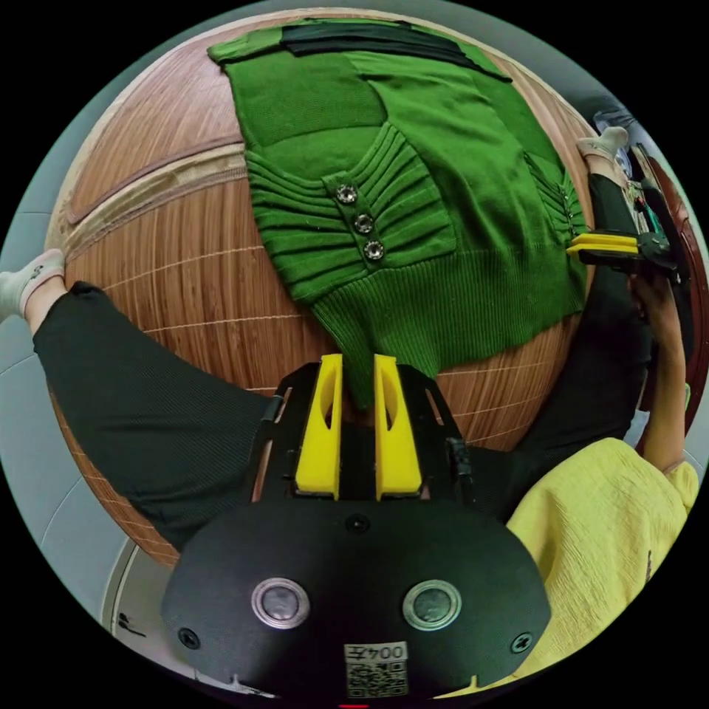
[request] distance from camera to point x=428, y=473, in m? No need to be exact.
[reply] around 0.06 m
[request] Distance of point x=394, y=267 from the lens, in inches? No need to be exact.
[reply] around 7 in
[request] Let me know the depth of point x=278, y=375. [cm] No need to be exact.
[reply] around 19 cm
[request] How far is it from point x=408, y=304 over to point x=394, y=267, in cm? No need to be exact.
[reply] around 4 cm
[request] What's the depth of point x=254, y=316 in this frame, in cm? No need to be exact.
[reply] around 18 cm
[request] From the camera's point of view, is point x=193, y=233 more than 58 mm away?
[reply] yes
